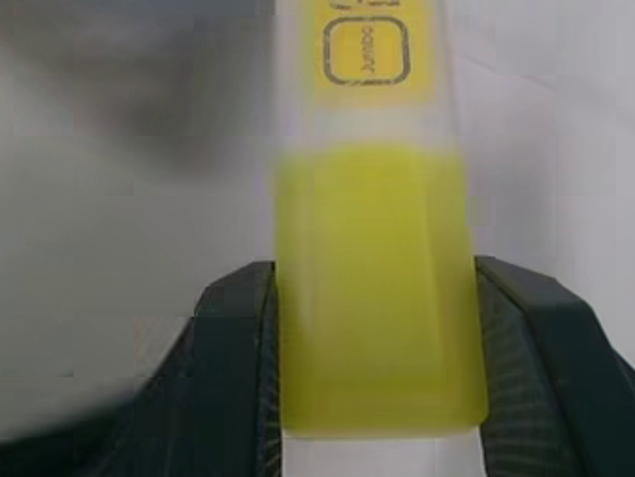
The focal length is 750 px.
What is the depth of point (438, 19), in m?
0.106
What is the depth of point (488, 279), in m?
0.085
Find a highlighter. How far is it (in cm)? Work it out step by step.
Location: (366, 112)
Endpoints: (278, 107), (450, 102)
Size in the image = √((450 - 278)² + (107 - 102)²) = 172 px
True size ≈ 2.3 cm
Depth = focal length × true size / size in the image = 750 × 2.3 / 172 = 10.0 cm
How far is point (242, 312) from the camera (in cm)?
7.6
